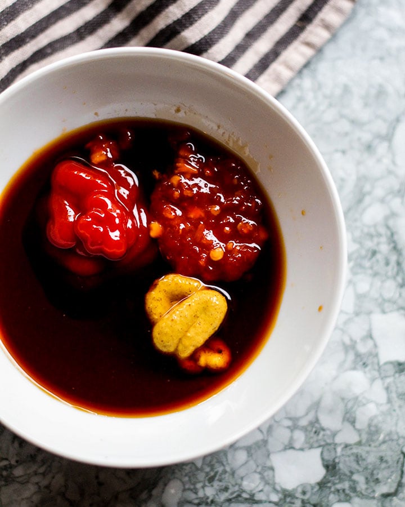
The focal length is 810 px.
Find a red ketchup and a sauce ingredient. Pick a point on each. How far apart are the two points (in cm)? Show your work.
Red ketchup: at (97, 213), depth ≈ 28.0 cm
Sauce ingredient: at (207, 214), depth ≈ 28.9 cm
Difference across the image ≈ 3.8 cm
Depth difference = 28.9 − 28.0 = 0.9 cm
Straight-line distance = √(difference across the image² + depth difference²) = √(3.8² + 0.9²) = 3.9 cm
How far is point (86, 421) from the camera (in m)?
0.283
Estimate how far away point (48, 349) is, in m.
0.293
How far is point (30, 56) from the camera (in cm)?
29.8
